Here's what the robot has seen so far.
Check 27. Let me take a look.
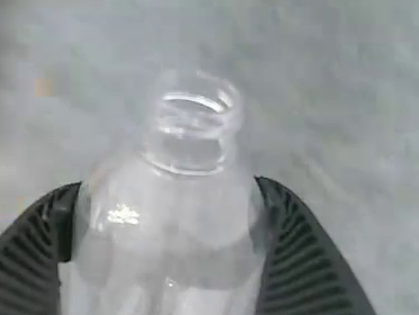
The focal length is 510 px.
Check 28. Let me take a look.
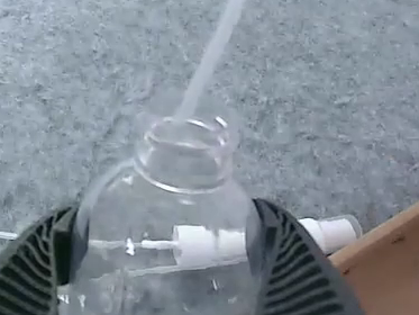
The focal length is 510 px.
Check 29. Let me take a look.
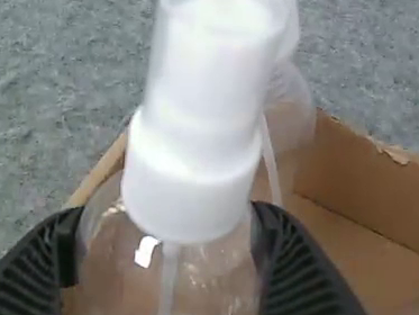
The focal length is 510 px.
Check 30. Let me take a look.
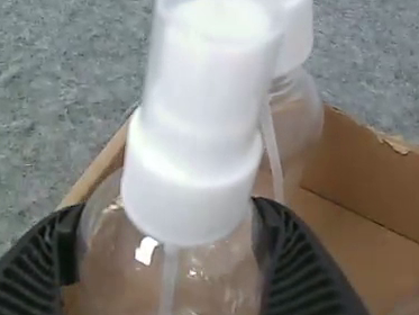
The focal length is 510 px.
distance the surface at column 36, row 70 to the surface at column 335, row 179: 198 mm
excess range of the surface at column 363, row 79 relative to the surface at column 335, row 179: 66 mm
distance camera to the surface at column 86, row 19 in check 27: 234 mm
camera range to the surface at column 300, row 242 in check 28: 111 mm
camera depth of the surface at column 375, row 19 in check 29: 397 mm
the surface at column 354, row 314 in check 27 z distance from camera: 90 mm
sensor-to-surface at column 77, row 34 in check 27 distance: 234 mm
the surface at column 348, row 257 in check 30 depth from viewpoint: 283 mm
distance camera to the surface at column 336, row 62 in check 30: 360 mm
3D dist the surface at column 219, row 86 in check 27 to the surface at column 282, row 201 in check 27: 132 mm
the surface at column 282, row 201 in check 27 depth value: 126 mm
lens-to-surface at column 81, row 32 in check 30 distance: 344 mm
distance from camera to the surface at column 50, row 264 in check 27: 103 mm
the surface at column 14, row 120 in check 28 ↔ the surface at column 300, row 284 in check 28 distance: 227 mm
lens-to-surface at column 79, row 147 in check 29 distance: 302 mm
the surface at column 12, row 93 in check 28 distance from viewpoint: 290 mm
